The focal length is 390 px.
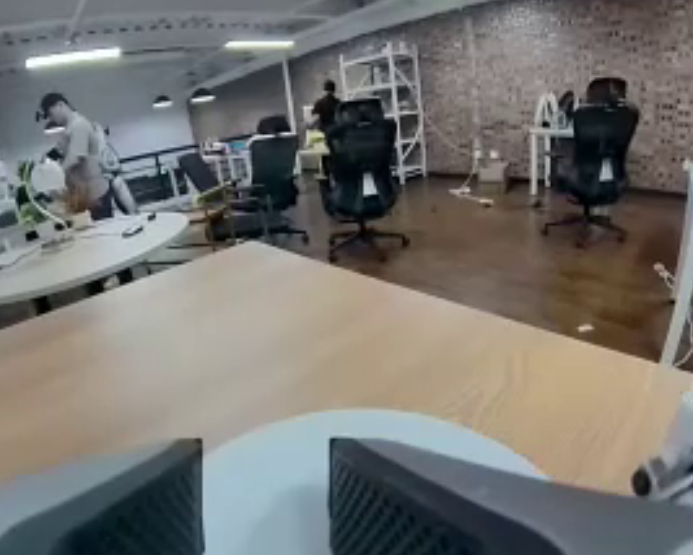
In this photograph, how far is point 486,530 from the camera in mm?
62

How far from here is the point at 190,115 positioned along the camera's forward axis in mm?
4830

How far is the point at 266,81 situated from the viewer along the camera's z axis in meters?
5.063

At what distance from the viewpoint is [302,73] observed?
515.2 centimetres

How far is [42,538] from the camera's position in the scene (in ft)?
0.156
